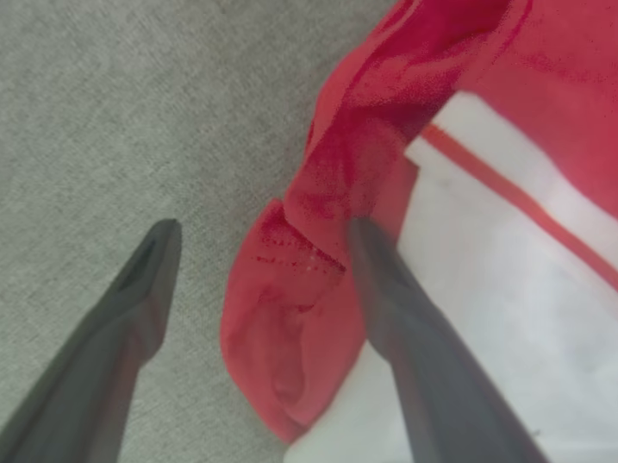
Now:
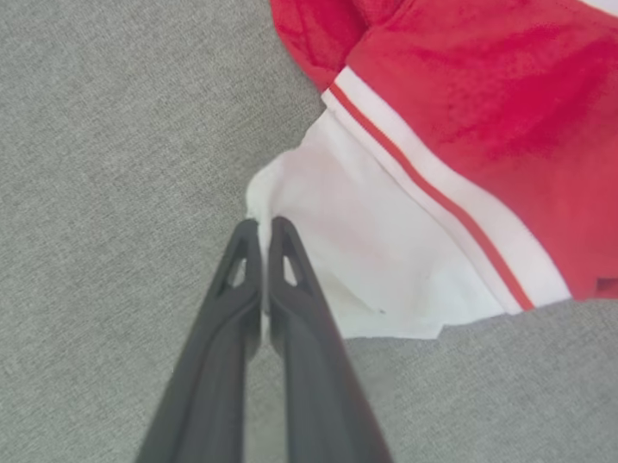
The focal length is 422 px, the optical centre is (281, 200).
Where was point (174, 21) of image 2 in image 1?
[53, 69]
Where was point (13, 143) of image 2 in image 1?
out of view
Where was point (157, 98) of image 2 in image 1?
[55, 190]
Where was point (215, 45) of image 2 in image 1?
[121, 106]
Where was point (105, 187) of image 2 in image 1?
[19, 307]
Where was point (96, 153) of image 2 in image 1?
out of view
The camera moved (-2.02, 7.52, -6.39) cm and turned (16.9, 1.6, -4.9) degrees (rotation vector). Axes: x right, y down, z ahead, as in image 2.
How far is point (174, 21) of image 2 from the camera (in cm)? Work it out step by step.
Match in image 1: (53, 69)
Lens distortion: small
Corrected for the turn = (53, 69) rotated by (-16.9, -1.6, 4.9) degrees = (56, 178)
Disparity in y = 178 − 21 = 157 px
Pixels from centre = 178 − 200 = -22 px
Depth = (focal length × move down − pixels from centre × move ahead) ÷ disparity = (422 × 7.52 − (-22) × (-6.39)) ÷ 157 = (3173.44 − 140.58) ÷ 157 = 3032.86 ÷ 157 = 19.3 cm
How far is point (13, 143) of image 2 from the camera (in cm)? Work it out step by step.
Match in image 1: out of view, so can't triangulate
Depth ≈ 19.6 cm
